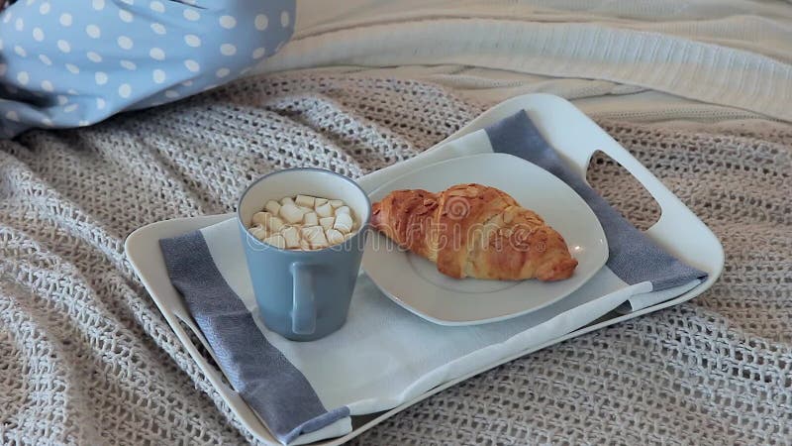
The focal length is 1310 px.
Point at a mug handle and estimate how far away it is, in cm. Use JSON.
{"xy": [303, 300], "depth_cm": 95.3}
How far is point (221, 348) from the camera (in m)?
0.969
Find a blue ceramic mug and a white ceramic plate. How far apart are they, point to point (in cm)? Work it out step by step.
Blue ceramic mug: pixel (304, 274), depth ≈ 94.0 cm
White ceramic plate: pixel (474, 292), depth ≈ 102.2 cm
Difference in the image plane ≈ 12.8 cm
Depth difference = 102.2 - 94.0 = 8.2 cm
Straight-line distance = √(difference in the image plane² + depth difference²) = √(12.8² + 8.2²) = 15.2 cm
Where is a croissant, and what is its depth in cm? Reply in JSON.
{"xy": [474, 233], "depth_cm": 102.9}
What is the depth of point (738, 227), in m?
1.145
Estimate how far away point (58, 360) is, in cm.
97.9
